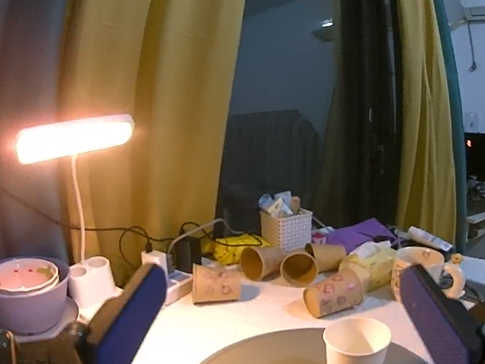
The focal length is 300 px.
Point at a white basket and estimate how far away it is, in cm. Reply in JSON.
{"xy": [292, 232], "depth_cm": 69.2}
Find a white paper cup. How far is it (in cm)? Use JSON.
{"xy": [357, 343], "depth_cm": 30.9}
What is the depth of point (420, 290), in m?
0.095
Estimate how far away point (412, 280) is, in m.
0.102
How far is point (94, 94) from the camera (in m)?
0.412
